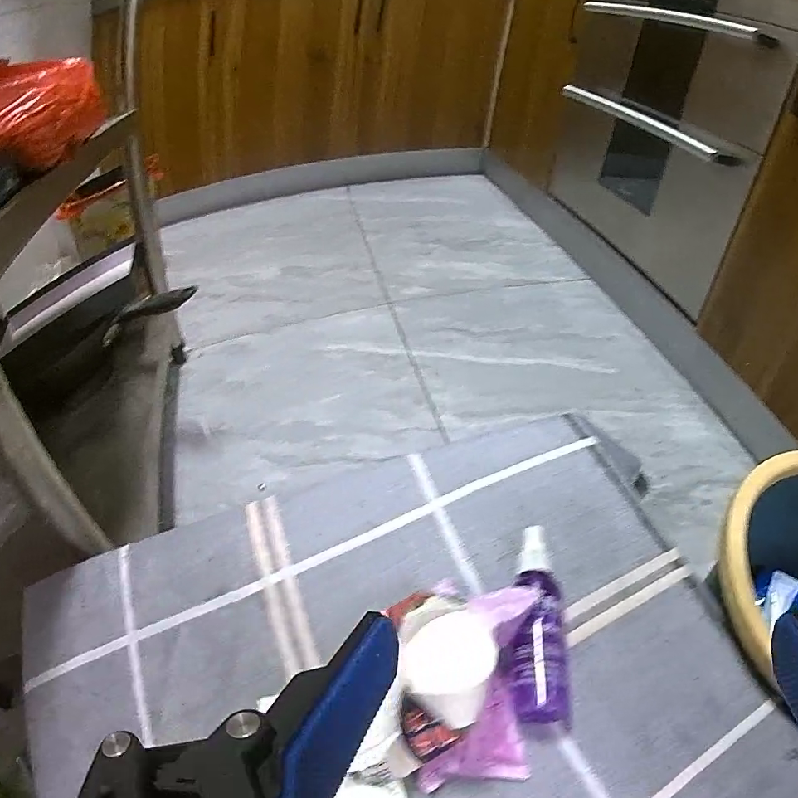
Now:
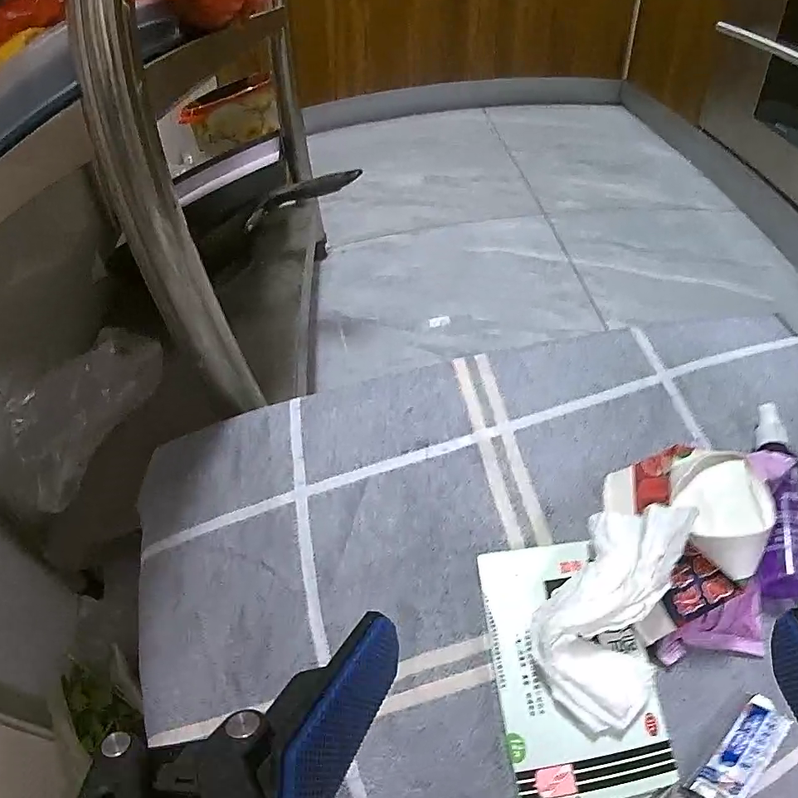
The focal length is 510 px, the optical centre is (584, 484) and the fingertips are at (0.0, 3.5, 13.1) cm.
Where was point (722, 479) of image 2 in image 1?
[439, 634]
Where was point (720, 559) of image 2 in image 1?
[437, 711]
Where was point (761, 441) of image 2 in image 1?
[520, 569]
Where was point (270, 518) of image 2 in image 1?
[111, 660]
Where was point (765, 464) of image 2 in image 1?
[499, 607]
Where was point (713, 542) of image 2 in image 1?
[425, 698]
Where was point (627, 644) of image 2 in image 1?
[384, 777]
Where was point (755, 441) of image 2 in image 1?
[516, 568]
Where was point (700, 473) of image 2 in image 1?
[422, 628]
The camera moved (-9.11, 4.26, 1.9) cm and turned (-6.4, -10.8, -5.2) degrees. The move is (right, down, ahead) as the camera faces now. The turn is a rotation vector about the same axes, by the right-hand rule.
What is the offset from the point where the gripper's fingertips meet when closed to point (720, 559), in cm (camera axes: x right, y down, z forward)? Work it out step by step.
In image 1: (437, 711)
Lens distortion: too large to triangulate
Depth ≈ 20.8 cm
Right of the camera ≈ 5.7 cm
Down from the camera ≈ 3.2 cm
From the fingertips = (right, down, depth) - fingertips = (5.7, 3.2, 20.8) - (0.0, 3.5, 13.1) = (5.7, -0.3, 7.7) cm
Is that point where the fingertips would close? no
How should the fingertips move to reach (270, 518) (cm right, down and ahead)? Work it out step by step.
In image 1: (111, 660)
Lens distortion: too large to triangulate
Depth ≈ 25.3 cm
Right of the camera ≈ -18.1 cm
Down from the camera ≈ 2.0 cm
From the fingertips = (right, down, depth) - fingertips = (-18.1, 2.0, 25.3) - (0.0, 3.5, 13.1) = (-18.1, -1.5, 12.2) cm
Is that point where the fingertips would close? no
